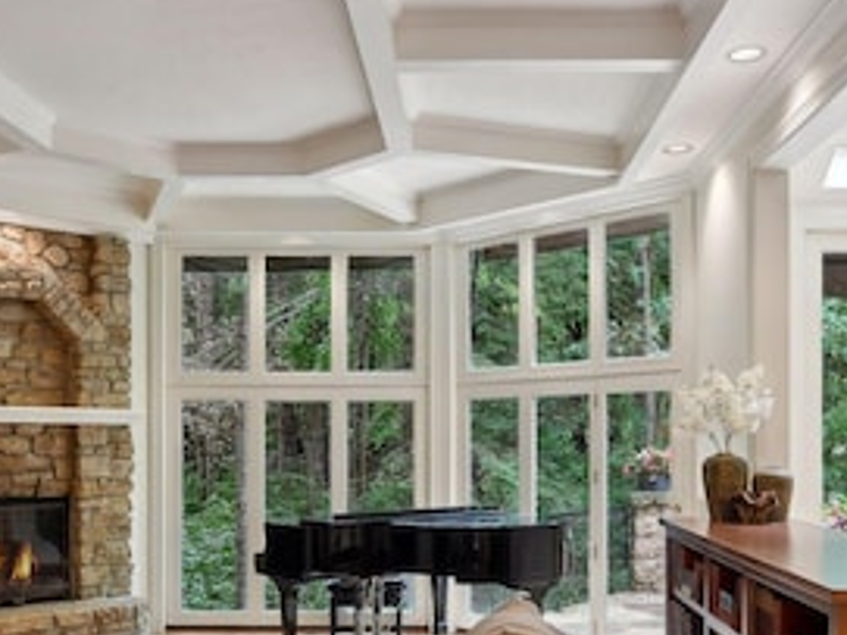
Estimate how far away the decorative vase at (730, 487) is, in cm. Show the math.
Edge pixels: (726, 452), (726, 523)
True span ≈ 31.5 cm
Apparent span = 523 - 452 = 71 px
Focal length ≈ 1040 px
Depth = focal length × true span / apparent span = 1040 × 31.5 / 71 = 461.4 cm
